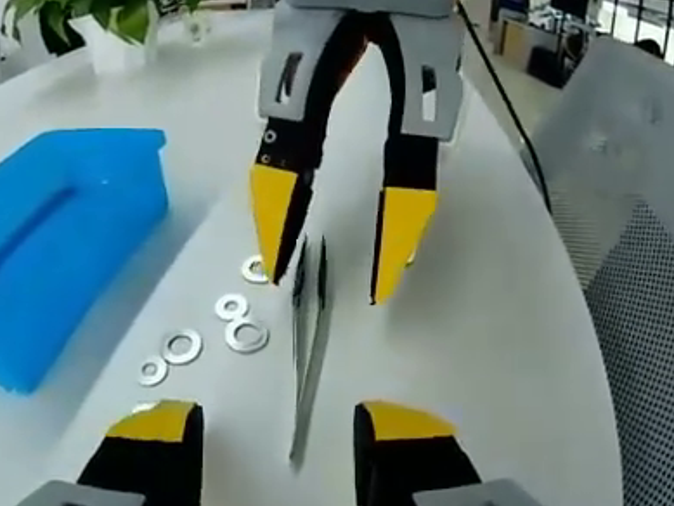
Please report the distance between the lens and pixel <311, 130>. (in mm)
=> 150 mm.
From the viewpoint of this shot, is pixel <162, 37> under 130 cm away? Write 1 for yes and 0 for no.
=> 1
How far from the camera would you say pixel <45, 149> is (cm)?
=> 20 cm.
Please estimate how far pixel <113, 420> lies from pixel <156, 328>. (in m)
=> 0.05 m.
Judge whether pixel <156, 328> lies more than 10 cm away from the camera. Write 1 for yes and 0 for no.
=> 1
